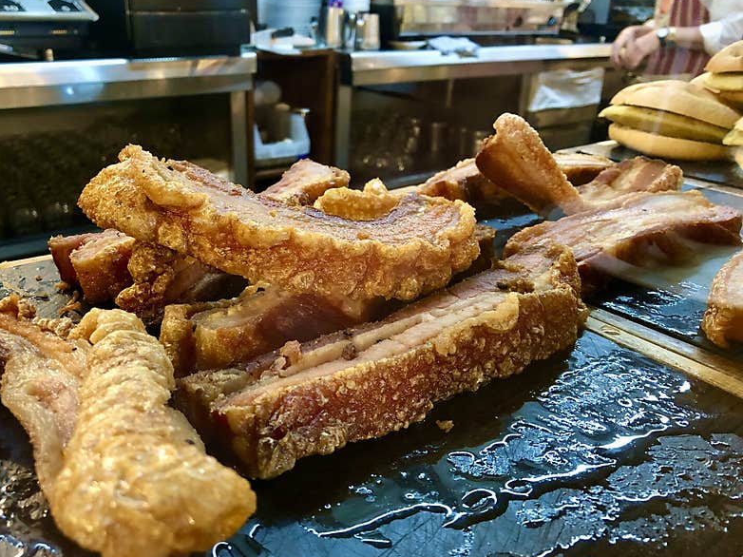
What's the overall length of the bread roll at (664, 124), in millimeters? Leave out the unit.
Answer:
120
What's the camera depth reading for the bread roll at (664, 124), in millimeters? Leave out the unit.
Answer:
925
